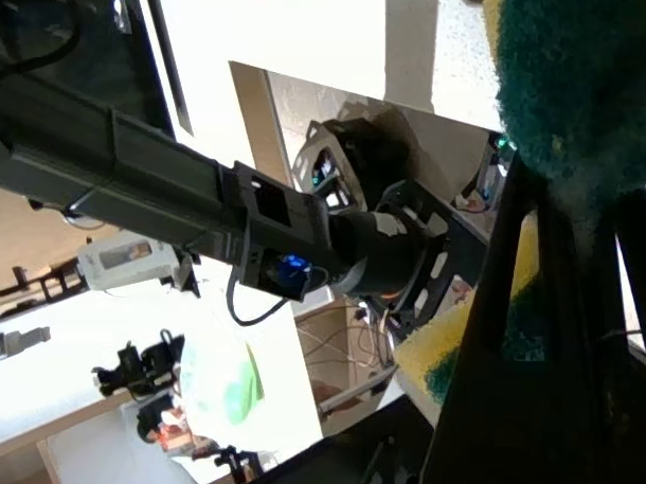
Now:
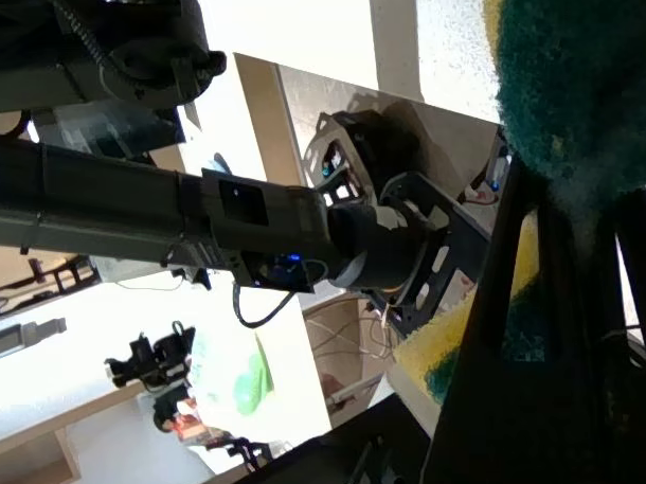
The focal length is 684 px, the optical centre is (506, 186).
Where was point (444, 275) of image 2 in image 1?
[442, 281]
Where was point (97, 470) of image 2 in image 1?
[79, 482]
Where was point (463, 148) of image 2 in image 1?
[453, 157]
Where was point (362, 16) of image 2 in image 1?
[363, 26]
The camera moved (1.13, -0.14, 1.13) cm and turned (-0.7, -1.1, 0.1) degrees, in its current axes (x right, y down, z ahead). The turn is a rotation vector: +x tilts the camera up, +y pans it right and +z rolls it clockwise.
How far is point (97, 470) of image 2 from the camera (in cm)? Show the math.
In image 1: (79, 482)
Lens distortion: small
Corrected for the turn = (79, 482) rotated by (0.7, 1.1, -0.1) degrees = (100, 469)
Parallax in x = 100 - 97 = 3 px, too small to triangulate
Depth by eye: about 483.0 cm
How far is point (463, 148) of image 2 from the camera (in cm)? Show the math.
In image 1: (453, 157)
Lens distortion: small
Corrected for the turn = (453, 157) rotated by (0.7, 1.1, -0.1) degrees = (466, 149)
Parallax in x = 466 - 463 = 3 px, too small to triangulate
Depth by eye: about 235.5 cm
